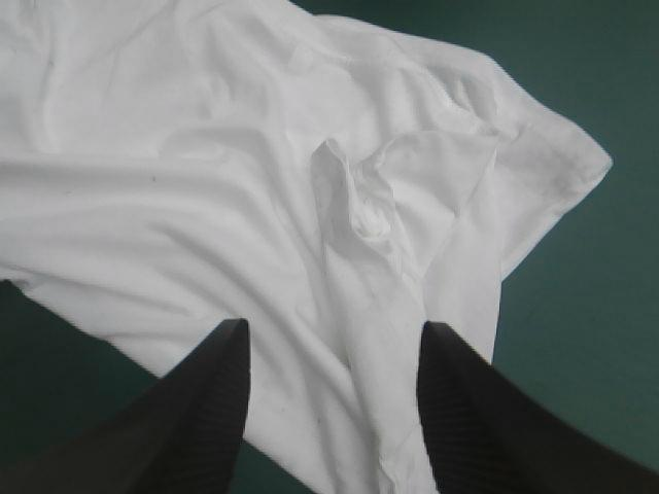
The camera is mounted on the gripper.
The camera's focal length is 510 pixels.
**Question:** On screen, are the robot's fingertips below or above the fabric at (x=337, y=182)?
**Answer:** Below.

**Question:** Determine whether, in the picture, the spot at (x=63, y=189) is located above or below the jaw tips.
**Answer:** Above.

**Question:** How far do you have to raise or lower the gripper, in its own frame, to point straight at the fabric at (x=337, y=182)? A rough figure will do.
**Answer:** Down: 2 centimetres.

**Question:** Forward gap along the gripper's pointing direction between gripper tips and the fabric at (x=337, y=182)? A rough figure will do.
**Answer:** 22 centimetres.

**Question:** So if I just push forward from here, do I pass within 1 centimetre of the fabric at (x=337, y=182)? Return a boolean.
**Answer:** False

